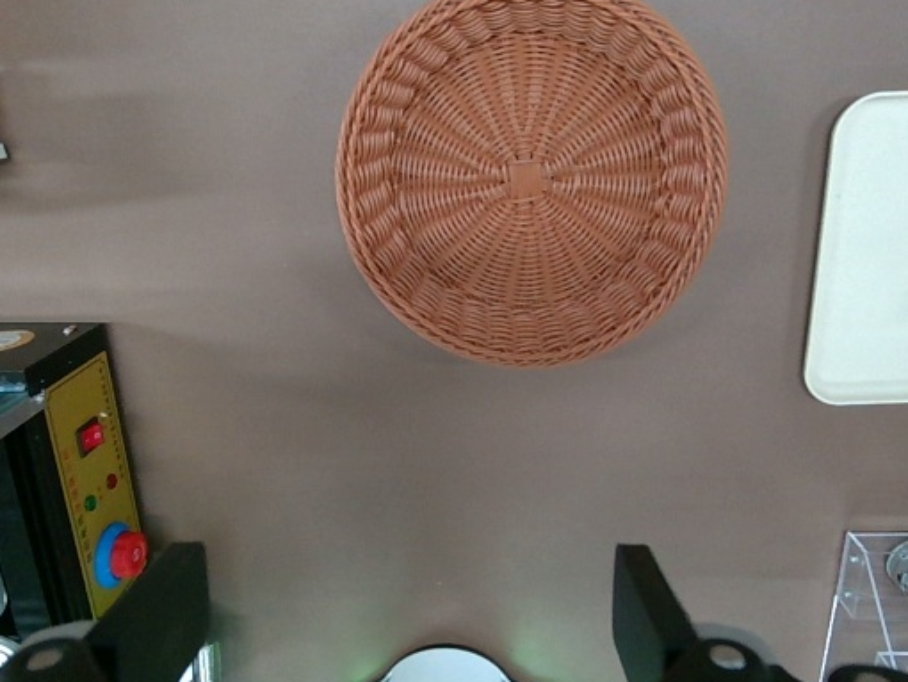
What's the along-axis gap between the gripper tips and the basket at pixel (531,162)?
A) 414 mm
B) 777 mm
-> A
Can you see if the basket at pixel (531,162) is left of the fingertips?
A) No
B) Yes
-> A
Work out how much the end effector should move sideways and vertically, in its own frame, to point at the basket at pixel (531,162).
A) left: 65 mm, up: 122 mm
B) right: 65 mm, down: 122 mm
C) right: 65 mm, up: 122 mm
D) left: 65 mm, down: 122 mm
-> C
